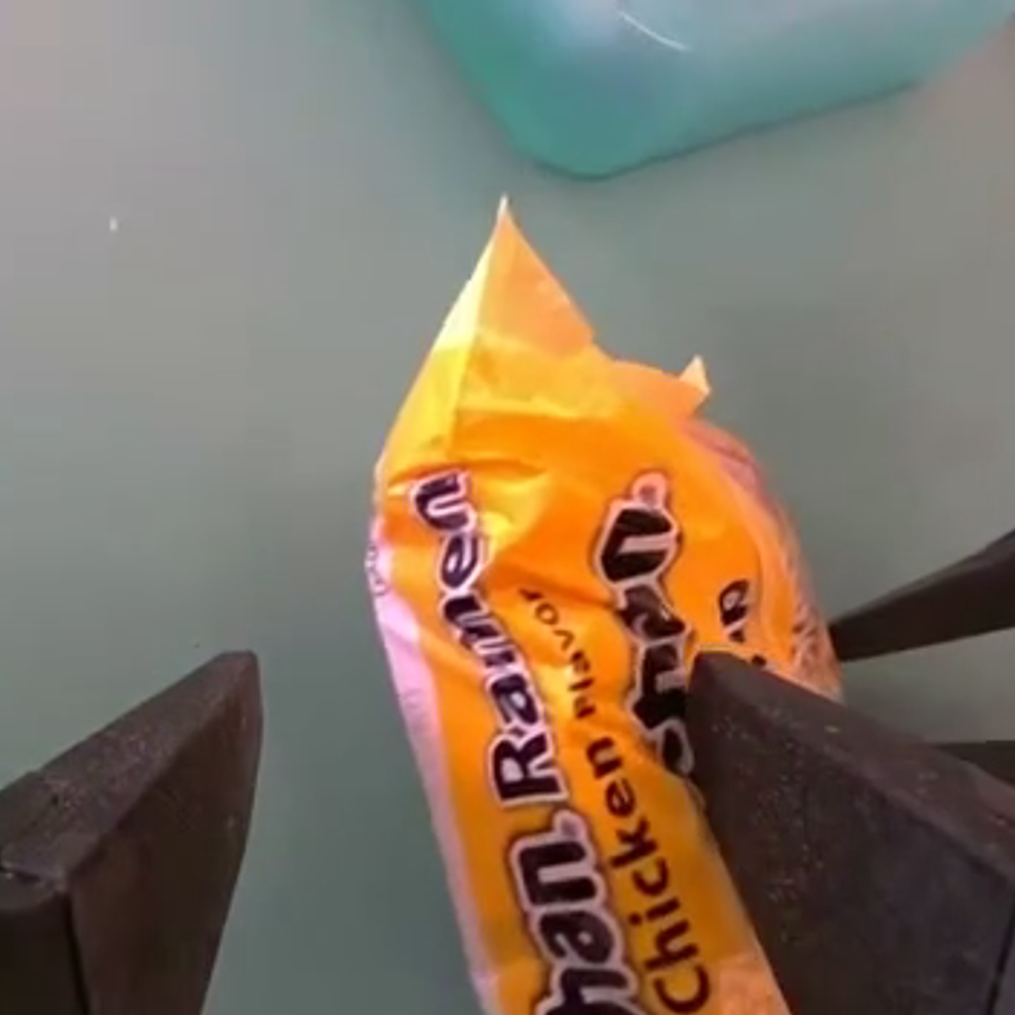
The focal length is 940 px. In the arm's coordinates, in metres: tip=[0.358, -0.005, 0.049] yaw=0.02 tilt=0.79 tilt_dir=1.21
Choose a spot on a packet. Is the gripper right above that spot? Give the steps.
Packet: at (574, 681)
Going straight down, the gripper lands at: (479, 693)
Gap right in the image ≈ 0.008 m
Gap up in the image ≈ 0.000 m
Image right, in the arm's axes = (cos(yaw), sin(yaw)) = (cos(0.02), sin(0.02)) = (1.000, 0.020)
Image up, in the arm's axes = (-sin(yaw), cos(yaw)) = (-0.020, 1.000)
Move = gap right * image right + gap up * image up = 0.008 * (1.000, 0.020) + 0.000 * (-0.020, 1.000) = (0.008, 0.000) m
Goal = tip + move = (0.358, -0.005) + (0.008, 0.000) = (0.366, -0.005) m
Distance to move = sqrt(0.008^2 + 0.000^2) = 0.008 m
Lined up (within 0.02 m)? 0.008 < 0.02, so yes
